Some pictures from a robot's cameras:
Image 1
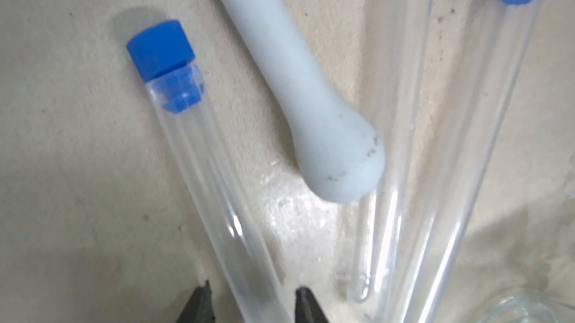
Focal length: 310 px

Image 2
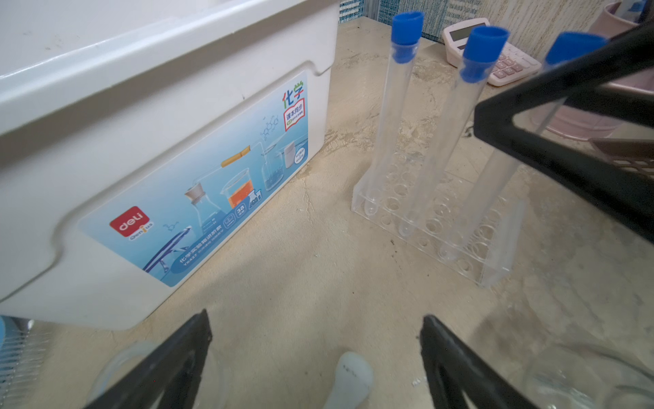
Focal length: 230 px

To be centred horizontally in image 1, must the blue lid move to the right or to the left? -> right
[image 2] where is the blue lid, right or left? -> right
